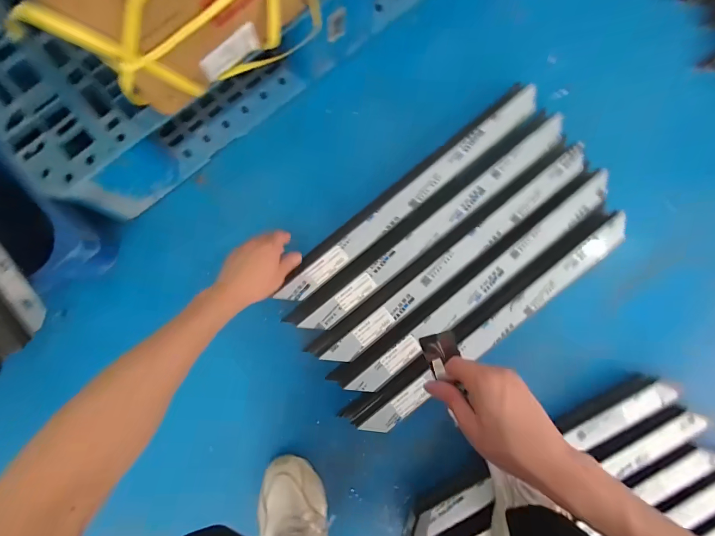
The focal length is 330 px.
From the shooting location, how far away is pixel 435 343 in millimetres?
351

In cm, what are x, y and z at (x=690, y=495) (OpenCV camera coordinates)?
(58.0, 39.7, 56.8)

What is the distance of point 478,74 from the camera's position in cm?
92.0

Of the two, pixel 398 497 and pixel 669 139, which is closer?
pixel 398 497

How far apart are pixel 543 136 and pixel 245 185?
567mm

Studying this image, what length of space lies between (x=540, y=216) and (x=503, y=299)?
160mm

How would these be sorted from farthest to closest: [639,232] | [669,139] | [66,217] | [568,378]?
[639,232], [669,139], [568,378], [66,217]

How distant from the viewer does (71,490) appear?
234 mm

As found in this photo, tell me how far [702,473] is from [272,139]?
984 millimetres

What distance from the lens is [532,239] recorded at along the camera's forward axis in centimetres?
57.0

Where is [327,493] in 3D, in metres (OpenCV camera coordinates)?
(-0.053, 0.404, 0.583)

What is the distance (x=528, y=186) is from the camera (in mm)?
576

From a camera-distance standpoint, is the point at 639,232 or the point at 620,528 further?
the point at 639,232

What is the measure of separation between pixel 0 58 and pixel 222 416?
0.609 metres

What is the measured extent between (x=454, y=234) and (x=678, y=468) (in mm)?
566

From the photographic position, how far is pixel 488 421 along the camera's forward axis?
0.293 m

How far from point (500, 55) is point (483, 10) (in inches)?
4.64

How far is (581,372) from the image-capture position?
631 millimetres

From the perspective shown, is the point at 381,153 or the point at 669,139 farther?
the point at 381,153

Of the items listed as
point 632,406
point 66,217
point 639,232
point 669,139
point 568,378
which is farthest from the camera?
point 639,232

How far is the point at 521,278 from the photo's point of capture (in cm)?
56.5

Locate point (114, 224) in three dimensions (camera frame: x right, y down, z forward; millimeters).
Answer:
(-409, -73, 548)

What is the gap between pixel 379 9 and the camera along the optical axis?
0.606 meters
